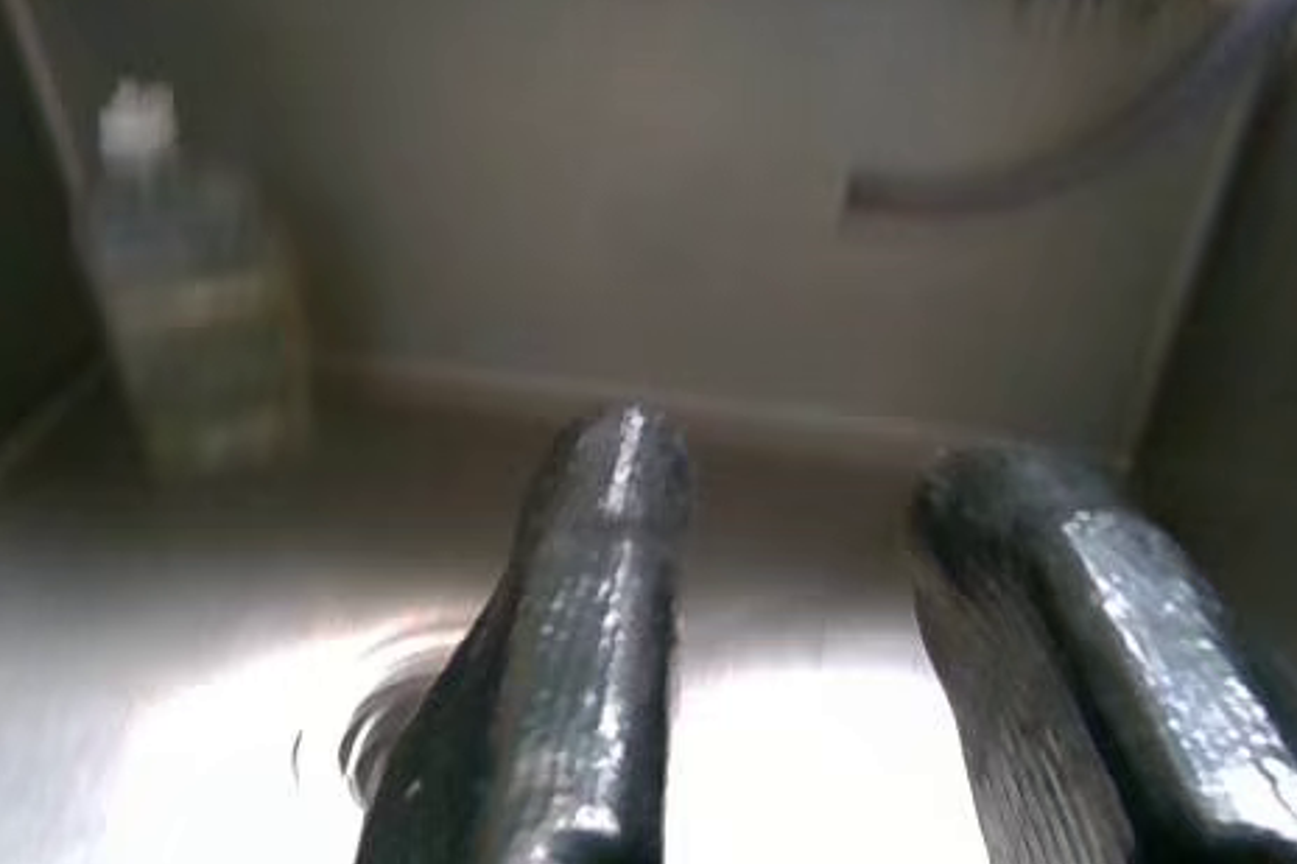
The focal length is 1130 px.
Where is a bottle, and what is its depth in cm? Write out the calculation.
Location: (183, 322)
Endpoints: (138, 84), (247, 466)
Apparent span = √((247 - 138)² + (466 - 84)²) = 397 px
Real span ≈ 17.4 cm
Depth = focal length · real span / apparent span = 1130 · 17.4 / 397 = 49.5 cm
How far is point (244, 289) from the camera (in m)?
0.48
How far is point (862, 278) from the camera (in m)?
0.47
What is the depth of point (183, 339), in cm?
48.7
